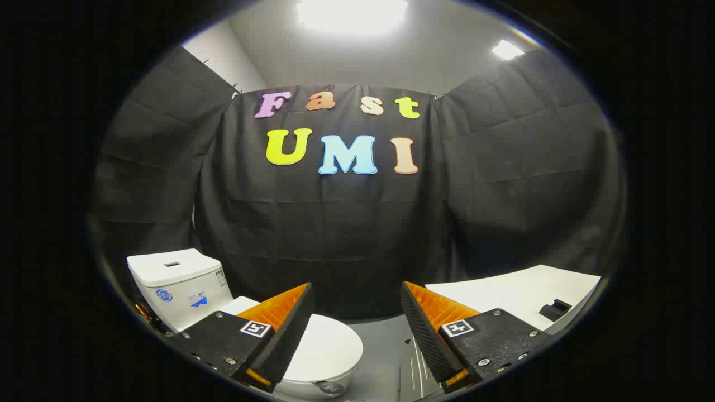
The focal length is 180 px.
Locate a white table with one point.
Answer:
(514, 296)

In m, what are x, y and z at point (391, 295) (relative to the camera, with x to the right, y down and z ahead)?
(0.193, 0.704, 1.150)

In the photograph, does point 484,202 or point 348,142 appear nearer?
point 484,202

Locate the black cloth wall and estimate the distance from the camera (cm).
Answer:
[346,234], 111.0 cm

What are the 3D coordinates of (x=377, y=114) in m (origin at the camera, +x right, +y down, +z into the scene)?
(0.107, -0.828, 1.232)

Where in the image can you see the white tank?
(179, 285)

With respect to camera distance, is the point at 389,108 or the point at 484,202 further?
the point at 389,108

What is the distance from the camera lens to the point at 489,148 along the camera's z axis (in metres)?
0.91

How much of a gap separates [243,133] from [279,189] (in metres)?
0.63

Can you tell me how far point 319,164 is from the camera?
44.19 inches

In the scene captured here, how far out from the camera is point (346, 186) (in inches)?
44.67

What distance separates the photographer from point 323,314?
1.06 meters

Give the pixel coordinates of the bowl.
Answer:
[321,382]

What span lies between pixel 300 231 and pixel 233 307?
27.58 inches

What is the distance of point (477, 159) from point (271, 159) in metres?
1.35

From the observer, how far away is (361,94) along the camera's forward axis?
1.24 meters

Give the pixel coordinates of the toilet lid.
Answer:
(327,346)

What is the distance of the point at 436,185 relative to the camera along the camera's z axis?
118.4 centimetres

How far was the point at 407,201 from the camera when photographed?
119.1 cm

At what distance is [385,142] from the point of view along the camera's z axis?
120.9 centimetres

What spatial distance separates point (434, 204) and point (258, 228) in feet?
3.85
